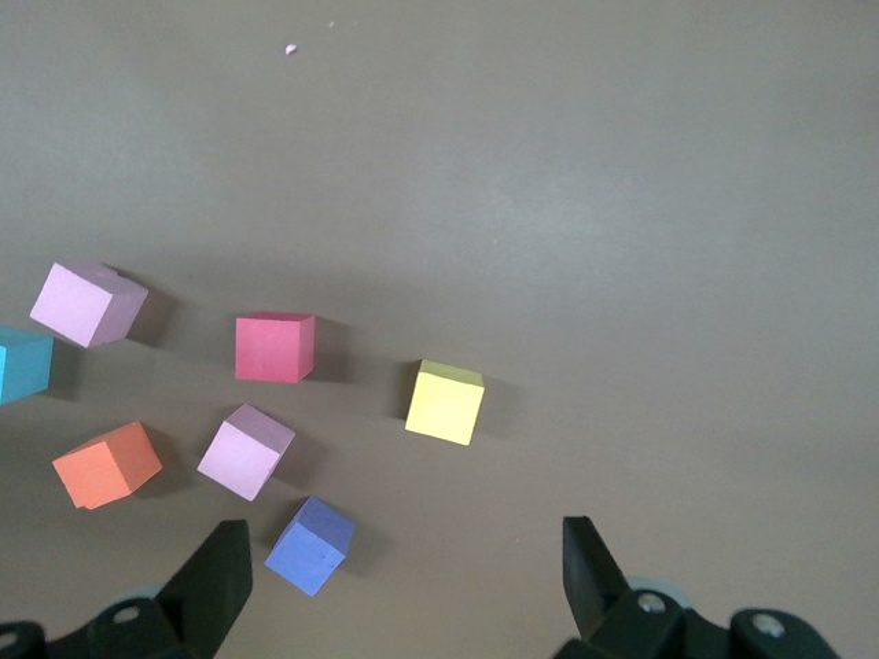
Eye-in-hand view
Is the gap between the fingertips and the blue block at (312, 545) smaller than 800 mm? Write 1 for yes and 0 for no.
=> 1
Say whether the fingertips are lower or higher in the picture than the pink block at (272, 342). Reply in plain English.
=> The fingertips are lower in the picture.
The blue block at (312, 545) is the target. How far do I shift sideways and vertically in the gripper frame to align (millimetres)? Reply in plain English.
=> To center the blue block at (312, 545) on the tool axis, the gripper moves 116 mm to the left and 195 mm down.
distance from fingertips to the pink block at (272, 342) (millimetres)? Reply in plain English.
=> The pink block at (272, 342) is located 364 mm from the end effector's fingertips.
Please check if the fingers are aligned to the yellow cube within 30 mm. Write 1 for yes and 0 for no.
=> 0
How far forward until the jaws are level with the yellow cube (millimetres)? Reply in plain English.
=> Moving straight along its axis, the tool tip reaches the level of the yellow cube after 336 mm.
